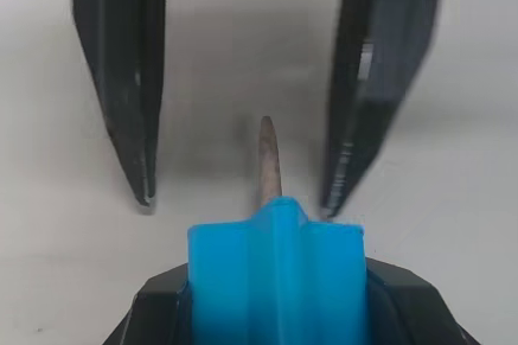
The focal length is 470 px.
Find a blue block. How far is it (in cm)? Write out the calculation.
Pixel: (277, 278)
Edges: (192, 297), (365, 287)
Size in the image = √((365 - 192)² + (297 - 287)²) = 173 px
Real size ≈ 2.9 cm
Distance from the camera = focal length · real size / size in the image = 470 · 2.9 / 173 = 7.9 cm
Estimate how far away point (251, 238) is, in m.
0.081
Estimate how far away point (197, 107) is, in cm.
12.1
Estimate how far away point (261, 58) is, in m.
0.126
